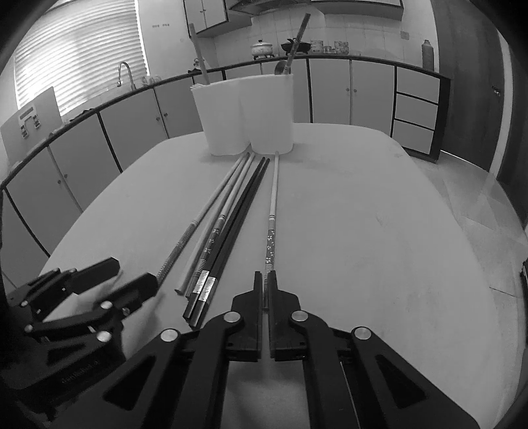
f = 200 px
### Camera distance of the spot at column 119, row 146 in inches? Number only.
45.1

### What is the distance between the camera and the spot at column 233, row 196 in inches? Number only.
8.6

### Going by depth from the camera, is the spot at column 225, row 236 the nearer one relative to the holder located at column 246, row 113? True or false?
true

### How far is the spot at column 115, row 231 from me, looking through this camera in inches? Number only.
8.3

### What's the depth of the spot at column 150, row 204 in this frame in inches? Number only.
9.6

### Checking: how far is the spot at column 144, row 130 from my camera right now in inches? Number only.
49.8

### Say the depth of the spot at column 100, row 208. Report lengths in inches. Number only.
10.6

